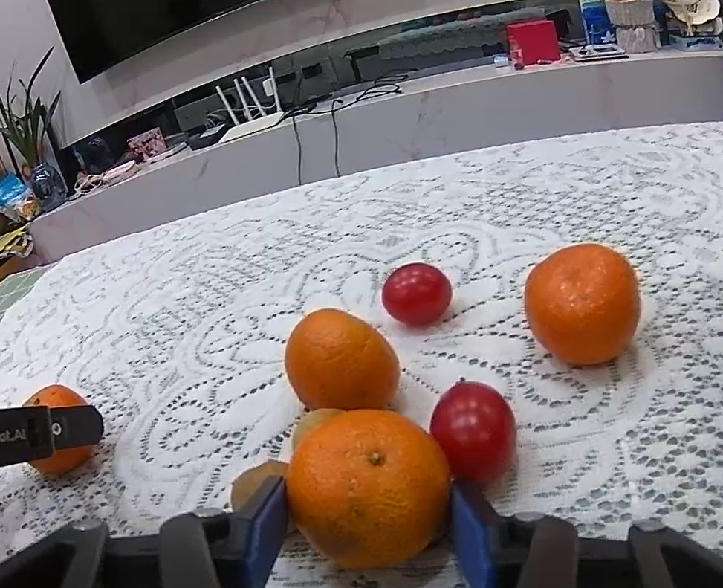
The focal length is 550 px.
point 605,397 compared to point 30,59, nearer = Point 605,397.
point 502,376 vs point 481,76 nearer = Point 502,376.
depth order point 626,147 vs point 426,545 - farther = Point 626,147.
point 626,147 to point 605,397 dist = 29 cm.
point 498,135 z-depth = 146 cm.
